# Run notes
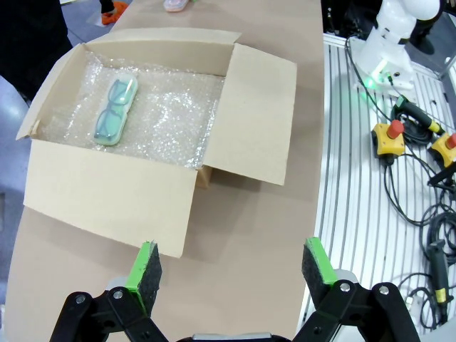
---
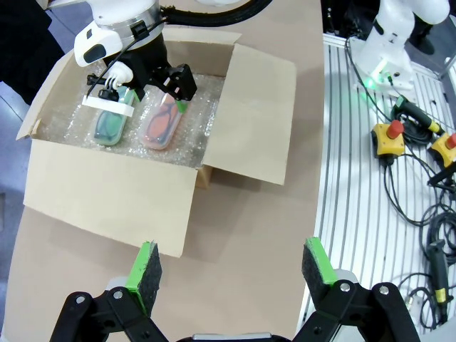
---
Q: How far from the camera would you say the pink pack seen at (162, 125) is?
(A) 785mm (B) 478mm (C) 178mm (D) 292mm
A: (B)
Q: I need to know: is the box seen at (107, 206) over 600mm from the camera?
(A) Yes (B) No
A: (B)
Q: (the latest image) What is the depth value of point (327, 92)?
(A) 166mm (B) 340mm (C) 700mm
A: (C)
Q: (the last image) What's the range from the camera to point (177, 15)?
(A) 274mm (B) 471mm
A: (A)
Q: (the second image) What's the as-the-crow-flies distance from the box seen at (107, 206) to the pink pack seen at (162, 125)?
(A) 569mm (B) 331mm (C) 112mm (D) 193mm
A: (D)
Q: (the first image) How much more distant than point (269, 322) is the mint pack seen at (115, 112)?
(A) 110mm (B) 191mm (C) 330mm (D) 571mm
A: (A)
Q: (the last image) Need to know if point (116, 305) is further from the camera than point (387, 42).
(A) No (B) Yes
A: (A)
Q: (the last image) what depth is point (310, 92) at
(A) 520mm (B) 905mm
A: (A)
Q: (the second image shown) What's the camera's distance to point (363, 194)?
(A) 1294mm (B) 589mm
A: (B)
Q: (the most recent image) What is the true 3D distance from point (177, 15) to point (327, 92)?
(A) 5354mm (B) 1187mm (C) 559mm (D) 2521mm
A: (C)
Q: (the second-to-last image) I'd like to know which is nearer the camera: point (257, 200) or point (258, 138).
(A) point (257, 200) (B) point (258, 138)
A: (B)
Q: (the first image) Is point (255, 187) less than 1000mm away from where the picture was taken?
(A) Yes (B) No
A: (A)
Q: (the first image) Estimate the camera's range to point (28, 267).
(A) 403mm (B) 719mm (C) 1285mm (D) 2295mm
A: (A)
